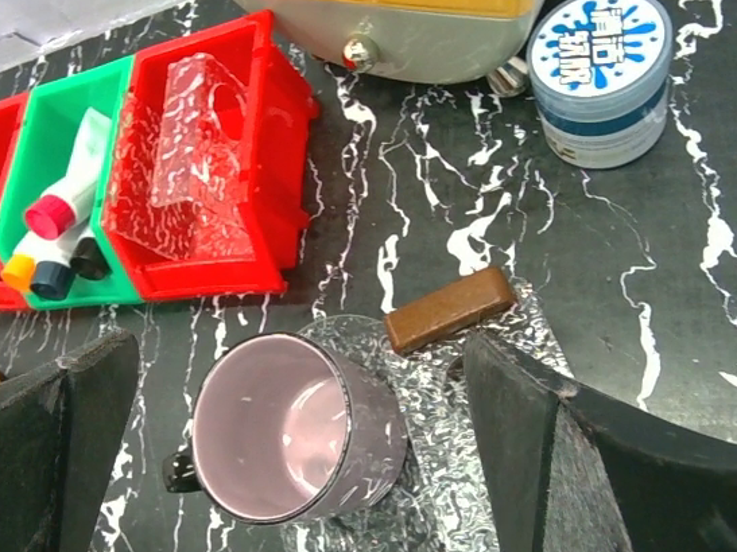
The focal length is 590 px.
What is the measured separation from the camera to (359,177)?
0.41 metres

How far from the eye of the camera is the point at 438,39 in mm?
321

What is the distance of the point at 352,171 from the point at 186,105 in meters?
0.12

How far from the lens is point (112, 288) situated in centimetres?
41.3

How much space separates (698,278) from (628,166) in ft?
0.24

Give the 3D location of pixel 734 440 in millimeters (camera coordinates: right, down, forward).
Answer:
(165, 75, 274)

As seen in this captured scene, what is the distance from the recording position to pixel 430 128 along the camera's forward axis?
0.39 metres

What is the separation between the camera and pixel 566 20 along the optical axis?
0.973ft

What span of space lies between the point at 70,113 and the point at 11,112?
0.06 metres

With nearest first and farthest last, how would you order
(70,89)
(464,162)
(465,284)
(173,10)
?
(465,284) < (464,162) < (70,89) < (173,10)

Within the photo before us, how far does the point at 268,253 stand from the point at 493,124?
0.16m

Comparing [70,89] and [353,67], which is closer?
[353,67]

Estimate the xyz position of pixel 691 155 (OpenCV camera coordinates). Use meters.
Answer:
(0.172, -0.064, 0.322)

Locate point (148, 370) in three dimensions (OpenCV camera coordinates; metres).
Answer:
(-0.165, 0.071, 0.426)

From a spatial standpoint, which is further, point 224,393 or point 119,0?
point 119,0

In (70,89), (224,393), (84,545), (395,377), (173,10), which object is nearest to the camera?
(84,545)

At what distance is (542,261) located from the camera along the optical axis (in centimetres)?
33.6

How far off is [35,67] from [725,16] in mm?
659

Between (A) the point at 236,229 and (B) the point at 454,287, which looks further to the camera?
(A) the point at 236,229

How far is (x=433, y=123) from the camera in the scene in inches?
15.52

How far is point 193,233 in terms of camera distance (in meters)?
0.44

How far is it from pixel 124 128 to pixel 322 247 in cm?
16.4

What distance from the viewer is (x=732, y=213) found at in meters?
0.30
